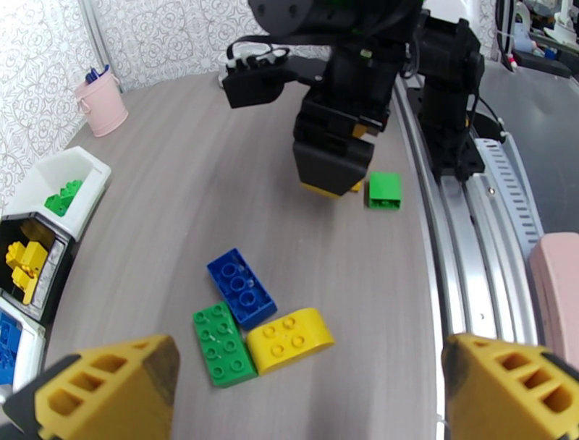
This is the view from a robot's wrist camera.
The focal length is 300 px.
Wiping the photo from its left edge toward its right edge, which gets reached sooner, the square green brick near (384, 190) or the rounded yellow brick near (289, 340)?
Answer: the rounded yellow brick
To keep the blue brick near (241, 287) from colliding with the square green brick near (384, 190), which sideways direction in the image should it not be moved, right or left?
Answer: right
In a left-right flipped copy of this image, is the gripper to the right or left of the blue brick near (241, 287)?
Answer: left
